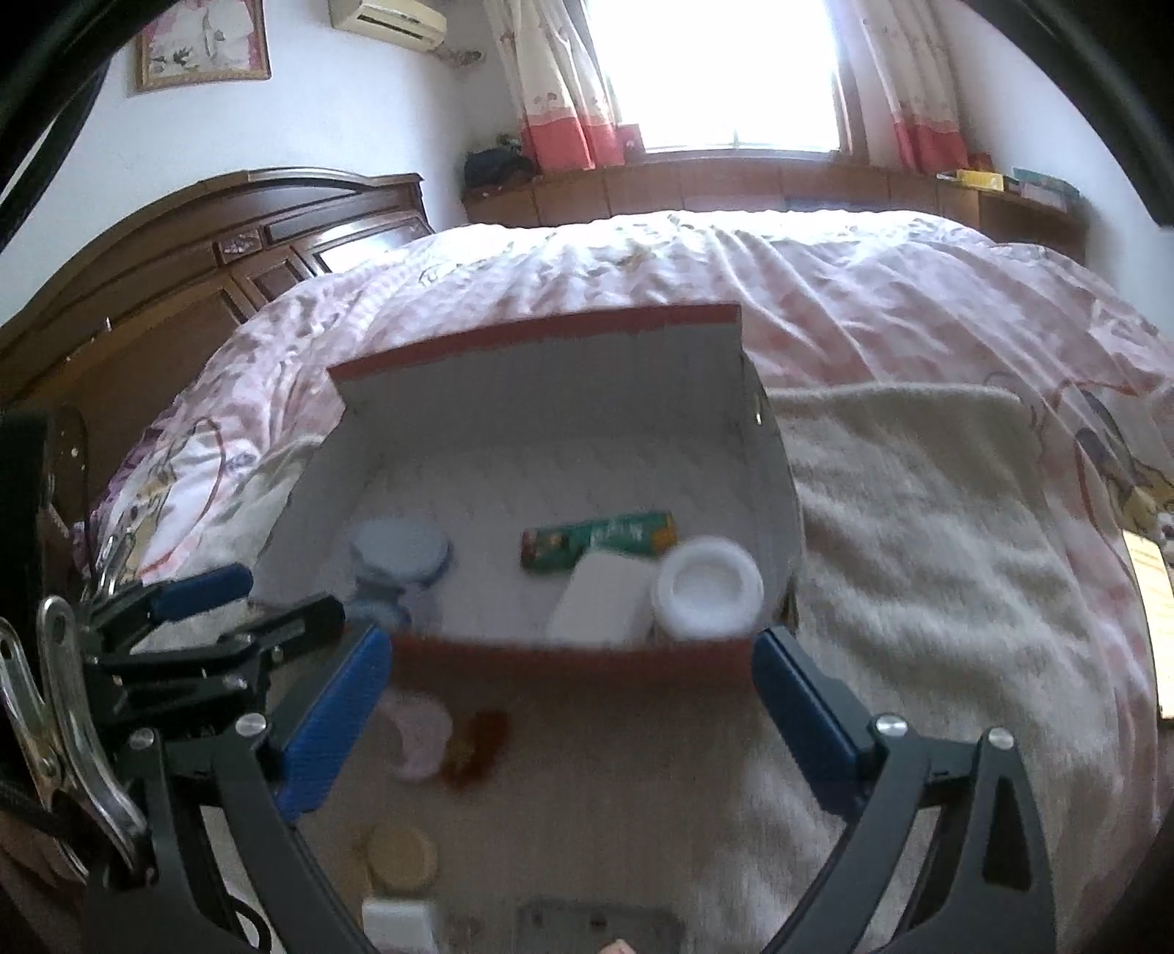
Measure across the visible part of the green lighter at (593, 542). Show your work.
Real span ~ 7.9 cm
Opposite edges: (520, 554), (676, 530)
Apparent span = sqrt((676 - 520)**2 + (554 - 530)**2) = 158 px
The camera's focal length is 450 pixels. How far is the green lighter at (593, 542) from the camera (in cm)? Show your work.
Depth = focal length * real span / apparent span = 450 * 7.9 / 158 = 22.5 cm
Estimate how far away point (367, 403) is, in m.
0.297
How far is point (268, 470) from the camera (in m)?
0.392
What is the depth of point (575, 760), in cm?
16.2
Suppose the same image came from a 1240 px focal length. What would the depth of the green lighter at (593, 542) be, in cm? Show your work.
Depth = focal length * real span / apparent span = 1240 * 7.9 / 158 = 62.0 cm
